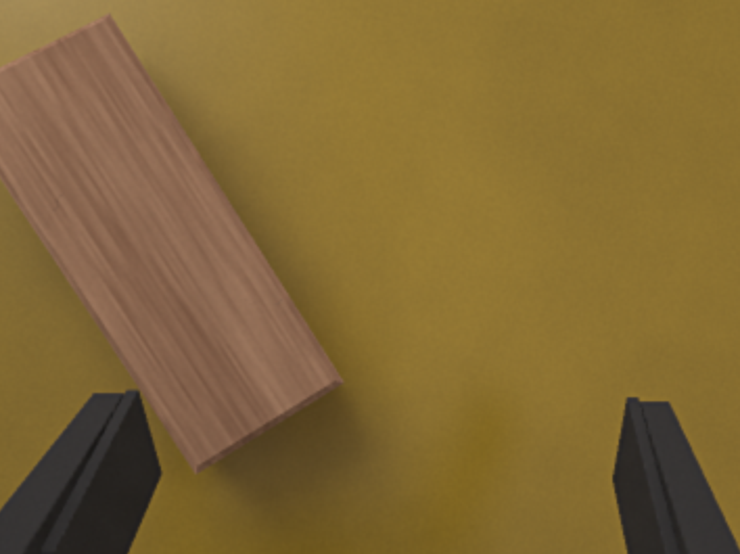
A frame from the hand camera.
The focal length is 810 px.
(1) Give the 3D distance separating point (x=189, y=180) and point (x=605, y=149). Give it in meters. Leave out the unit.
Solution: 0.083
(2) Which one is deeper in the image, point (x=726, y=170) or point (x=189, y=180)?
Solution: point (x=726, y=170)
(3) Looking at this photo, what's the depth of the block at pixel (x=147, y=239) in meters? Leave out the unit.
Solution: 0.142
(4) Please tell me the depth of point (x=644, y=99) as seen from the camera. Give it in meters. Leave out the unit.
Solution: 0.170
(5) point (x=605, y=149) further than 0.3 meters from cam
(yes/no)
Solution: no
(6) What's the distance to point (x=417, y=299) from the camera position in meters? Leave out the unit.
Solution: 0.162
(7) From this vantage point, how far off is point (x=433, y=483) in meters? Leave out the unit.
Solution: 0.158
